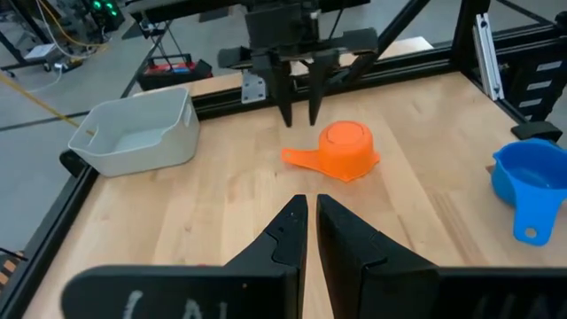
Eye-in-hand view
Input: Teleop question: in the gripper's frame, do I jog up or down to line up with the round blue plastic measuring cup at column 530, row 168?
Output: Down.
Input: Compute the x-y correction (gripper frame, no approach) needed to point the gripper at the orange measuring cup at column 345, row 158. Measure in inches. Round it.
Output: Right 3 inches and down 3 inches.
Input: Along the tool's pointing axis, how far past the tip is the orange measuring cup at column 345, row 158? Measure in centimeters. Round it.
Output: Roughly 28 centimeters.
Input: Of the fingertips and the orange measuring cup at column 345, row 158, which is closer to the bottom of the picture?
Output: The fingertips.
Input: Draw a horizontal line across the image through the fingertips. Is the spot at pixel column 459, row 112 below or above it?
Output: Above.
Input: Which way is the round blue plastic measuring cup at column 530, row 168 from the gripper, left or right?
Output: Right.
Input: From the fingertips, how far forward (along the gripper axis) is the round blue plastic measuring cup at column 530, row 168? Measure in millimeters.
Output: Roughly 242 millimeters.
